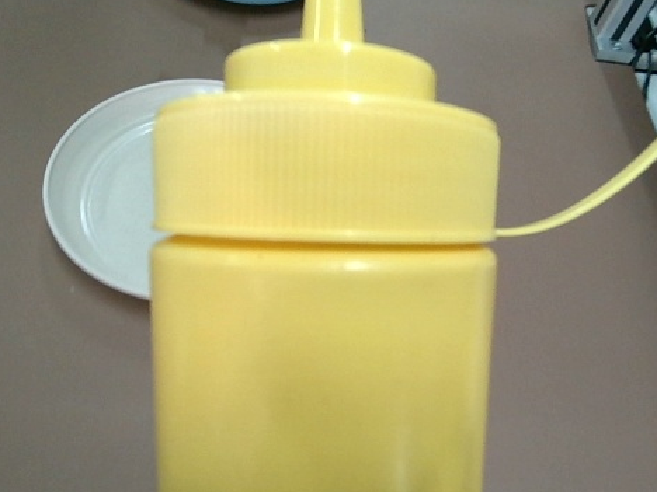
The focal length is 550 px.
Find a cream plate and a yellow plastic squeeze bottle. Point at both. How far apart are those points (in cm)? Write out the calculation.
Cream plate: at (97, 178), depth ≈ 38.8 cm
Yellow plastic squeeze bottle: at (326, 269), depth ≈ 7.1 cm
Difference in the image plane ≈ 20.9 cm
Depth difference = 38.8 - 7.1 = 31.7 cm
Distance = √(difference in the image plane² + depth difference²) = √(20.9² + 31.7²) = 38.0 cm
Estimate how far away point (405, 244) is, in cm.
7.6
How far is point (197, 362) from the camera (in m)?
0.077
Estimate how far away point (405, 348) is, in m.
0.075
